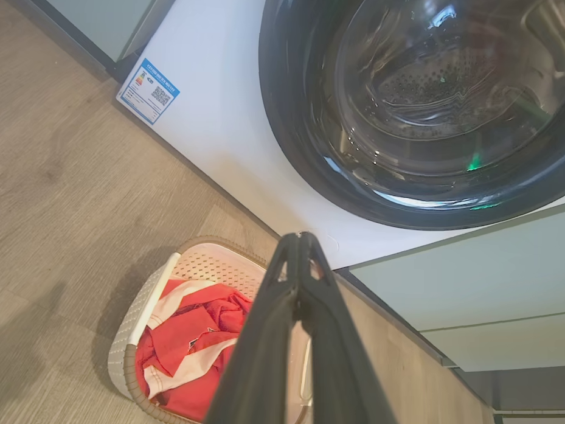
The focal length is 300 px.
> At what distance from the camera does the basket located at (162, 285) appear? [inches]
approx. 14.0 in
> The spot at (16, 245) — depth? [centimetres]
approx. 40.8 cm
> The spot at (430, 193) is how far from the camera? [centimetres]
approx. 47.2 cm
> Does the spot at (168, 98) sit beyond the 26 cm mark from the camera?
yes
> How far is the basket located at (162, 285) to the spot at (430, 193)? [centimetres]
approx. 41.4 cm
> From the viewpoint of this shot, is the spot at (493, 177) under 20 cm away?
no
